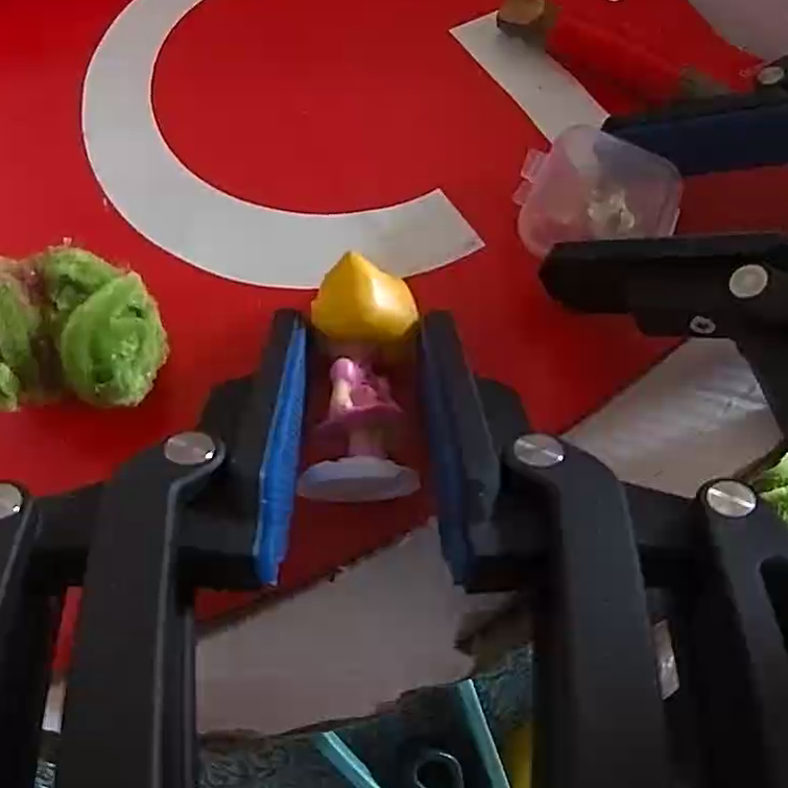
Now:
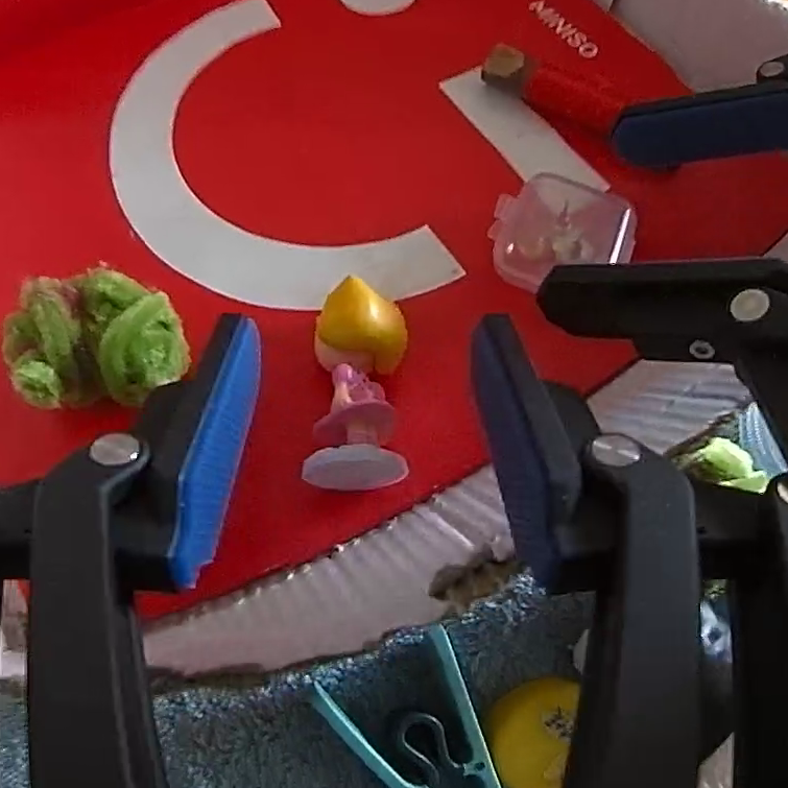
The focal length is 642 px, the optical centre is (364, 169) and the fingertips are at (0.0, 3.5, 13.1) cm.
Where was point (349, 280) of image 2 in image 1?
[348, 257]
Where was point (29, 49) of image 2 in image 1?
out of view
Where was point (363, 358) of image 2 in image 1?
[366, 349]
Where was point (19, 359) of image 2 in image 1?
out of view
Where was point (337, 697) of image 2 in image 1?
[343, 733]
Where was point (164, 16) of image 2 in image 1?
out of view
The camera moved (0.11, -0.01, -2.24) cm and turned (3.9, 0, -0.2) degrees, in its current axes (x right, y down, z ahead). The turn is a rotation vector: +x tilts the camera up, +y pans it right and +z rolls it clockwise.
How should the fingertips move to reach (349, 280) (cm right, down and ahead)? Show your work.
In image 1: (348, 257)
Lens distortion: small
Corrected for the turn = (348, 257) rotated by (-3.9, 0, 0.2) degrees = (347, 302)
Parallax in y = 302 - 280 = 22 px
Pixels from centre = 302 - 169 = 133 px
Depth = (focal length × move down - pixels from centre × move ahead) / parallax = (642 × (-0.01) - 133 × (-2.24)) / 22 = (-6.42 - (-297.92)) / 22 = 291.5 / 22 = 13.2 cm
Right of the camera = (x - centre x) × depth / focal length = (349 - 364) × 13.2 / 642 = -0.3 cm
Down from the camera = (y - centre y) × depth / focal length = (280 - 169) × 13.2 / 642 = 2.3 cm
Offset = (right, down, depth) - fingertips = (-0.3, 2.3, 13.2) - (0.0, 3.5, 13.1) = (-0.3, -1.2, 0.1) cm
Would the fingertips close on that exact spot? maybe
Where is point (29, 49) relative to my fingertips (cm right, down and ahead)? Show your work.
In image 1: out of view, so can't triangulate
Depth ≈ 21.1 cm
Right of the camera ≈ -12.4 cm
Down from the camera ≈ -4.4 cm
Offset = (right, down, depth) - fingertips = (-12.4, -4.4, 21.1) - (0.0, 3.5, 13.1) = (-12.4, -7.9, 8.0) cm
Would the fingertips close on that exact spot? no
